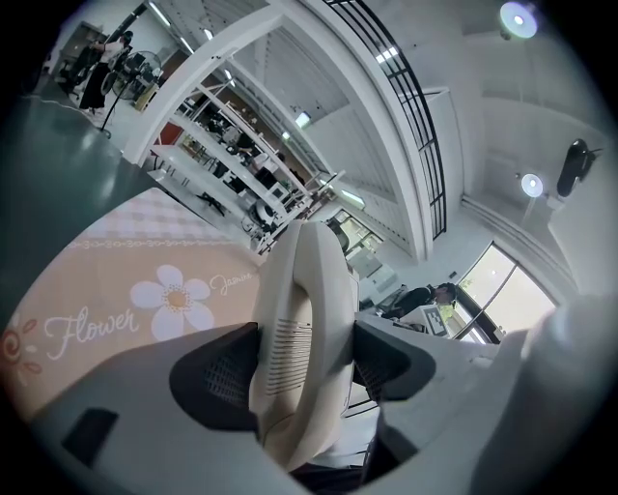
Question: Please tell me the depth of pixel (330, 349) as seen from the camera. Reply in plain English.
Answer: Pixel (330, 349) sits 0.3 ft from the camera.

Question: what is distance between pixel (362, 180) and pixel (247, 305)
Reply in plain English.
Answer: Straight-line distance, pixel (362, 180) to pixel (247, 305): 13.0 ft.

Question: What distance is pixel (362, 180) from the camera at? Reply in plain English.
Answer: Pixel (362, 180) is at a depth of 11.3 ft.

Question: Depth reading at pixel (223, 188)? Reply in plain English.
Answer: From where the picture was taken, pixel (223, 188) is about 6.0 ft away.

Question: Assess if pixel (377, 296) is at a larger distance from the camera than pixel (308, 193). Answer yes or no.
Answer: Yes

